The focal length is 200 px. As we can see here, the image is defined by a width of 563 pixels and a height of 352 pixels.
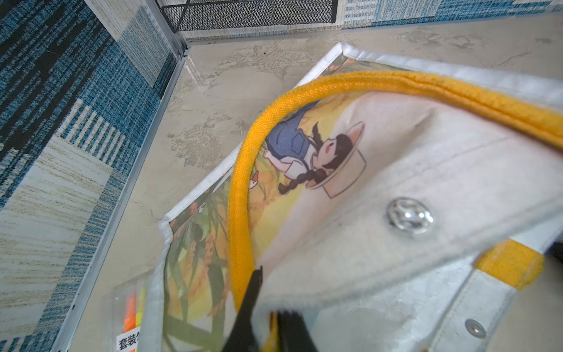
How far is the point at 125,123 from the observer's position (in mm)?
427

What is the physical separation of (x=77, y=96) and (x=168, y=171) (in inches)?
7.31

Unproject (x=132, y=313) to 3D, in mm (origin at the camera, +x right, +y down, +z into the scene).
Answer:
(-189, 181, 266)

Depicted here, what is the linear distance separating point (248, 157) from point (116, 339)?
0.30 meters

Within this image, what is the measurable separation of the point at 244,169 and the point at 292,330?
0.337ft

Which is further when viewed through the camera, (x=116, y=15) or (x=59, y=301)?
(x=116, y=15)

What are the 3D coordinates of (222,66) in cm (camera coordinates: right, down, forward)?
(-12.2, -23.6, 47.7)

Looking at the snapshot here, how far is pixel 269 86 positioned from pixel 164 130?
0.24 meters

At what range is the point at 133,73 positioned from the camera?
0.45 meters

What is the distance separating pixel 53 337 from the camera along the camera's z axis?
0.31m

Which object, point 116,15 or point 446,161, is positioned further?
point 116,15

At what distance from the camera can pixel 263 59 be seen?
462 mm

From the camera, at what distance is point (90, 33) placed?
0.35 meters

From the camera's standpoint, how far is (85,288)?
339 millimetres

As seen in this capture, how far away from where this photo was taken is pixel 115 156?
0.41 m

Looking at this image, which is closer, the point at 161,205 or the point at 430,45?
the point at 161,205

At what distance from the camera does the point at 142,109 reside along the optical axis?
1.556 feet

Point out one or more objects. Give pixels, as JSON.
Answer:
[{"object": "yellow handle", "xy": [240, 183]}]
